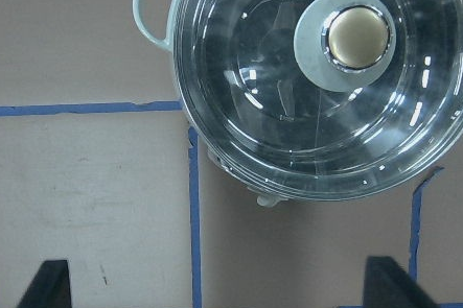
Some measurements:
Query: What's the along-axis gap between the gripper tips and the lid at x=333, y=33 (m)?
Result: Approximately 0.169 meters.
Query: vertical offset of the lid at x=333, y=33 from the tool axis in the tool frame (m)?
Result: 0.081 meters up.
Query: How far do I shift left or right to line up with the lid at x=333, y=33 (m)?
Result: 0.080 meters to the right.
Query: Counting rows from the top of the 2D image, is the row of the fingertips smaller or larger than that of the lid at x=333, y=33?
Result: Larger.
